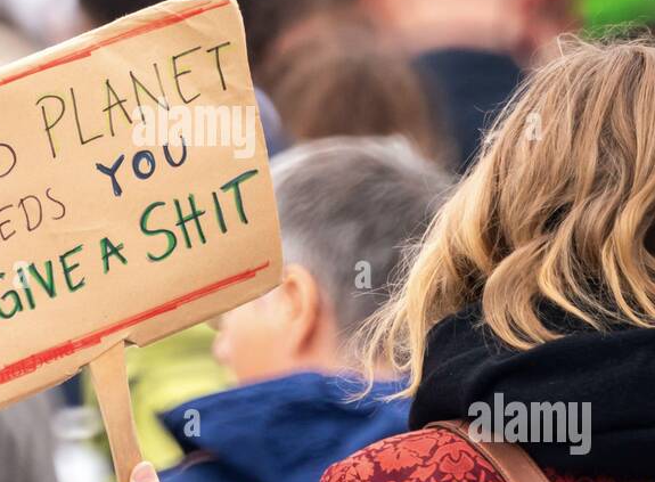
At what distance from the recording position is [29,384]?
206 cm

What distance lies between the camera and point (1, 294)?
2.05 m

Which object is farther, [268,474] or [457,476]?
[268,474]

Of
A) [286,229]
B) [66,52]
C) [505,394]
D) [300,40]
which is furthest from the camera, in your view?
[300,40]

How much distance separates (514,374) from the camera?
1713mm

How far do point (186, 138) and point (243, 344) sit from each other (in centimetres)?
40

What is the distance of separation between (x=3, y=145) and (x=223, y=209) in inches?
10.4

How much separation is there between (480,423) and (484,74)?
234 cm

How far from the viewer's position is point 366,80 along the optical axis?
356cm

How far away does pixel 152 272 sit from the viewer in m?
2.08

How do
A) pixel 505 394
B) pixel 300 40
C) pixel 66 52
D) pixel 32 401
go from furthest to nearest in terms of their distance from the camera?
1. pixel 300 40
2. pixel 32 401
3. pixel 66 52
4. pixel 505 394

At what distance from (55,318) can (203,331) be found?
0.95m

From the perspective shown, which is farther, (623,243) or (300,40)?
(300,40)

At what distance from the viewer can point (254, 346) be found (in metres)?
2.39

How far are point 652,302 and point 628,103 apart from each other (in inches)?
8.6

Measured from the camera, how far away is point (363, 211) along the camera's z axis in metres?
2.49

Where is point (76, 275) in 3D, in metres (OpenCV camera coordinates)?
(-0.29, 0.04, 2.06)

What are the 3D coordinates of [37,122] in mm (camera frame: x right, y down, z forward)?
(-332, -136, 2058)

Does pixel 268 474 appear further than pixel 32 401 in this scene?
No

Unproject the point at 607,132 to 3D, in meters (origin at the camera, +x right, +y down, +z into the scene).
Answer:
(0.28, -0.11, 1.87)

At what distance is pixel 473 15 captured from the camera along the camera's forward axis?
4201 mm

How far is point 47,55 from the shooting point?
205 cm

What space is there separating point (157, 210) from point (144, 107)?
120 millimetres
